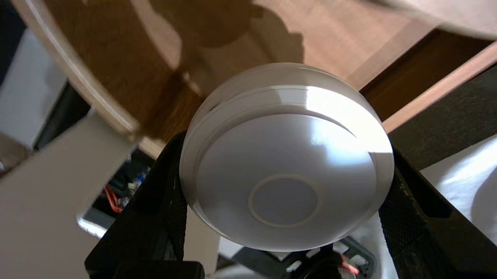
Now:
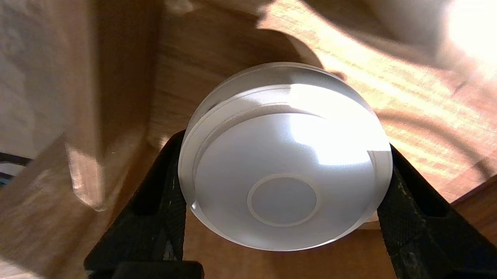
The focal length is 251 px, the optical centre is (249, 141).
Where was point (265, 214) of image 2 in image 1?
moved
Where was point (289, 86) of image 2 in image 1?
moved
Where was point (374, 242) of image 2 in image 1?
hidden
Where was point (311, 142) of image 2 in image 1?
moved
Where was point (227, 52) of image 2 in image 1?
out of view
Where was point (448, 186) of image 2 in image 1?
hidden
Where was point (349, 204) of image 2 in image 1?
moved
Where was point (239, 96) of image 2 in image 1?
moved
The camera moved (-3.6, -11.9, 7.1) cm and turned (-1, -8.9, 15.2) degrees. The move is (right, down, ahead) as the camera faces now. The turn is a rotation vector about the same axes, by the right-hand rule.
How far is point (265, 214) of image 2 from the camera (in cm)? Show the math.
Same point in image 1: it moved, so can't triangulate
Estimated depth ≈ 8.9 cm
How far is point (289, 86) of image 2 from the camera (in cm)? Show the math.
Same point in image 1: it moved, so can't triangulate
Estimated depth ≈ 7.0 cm
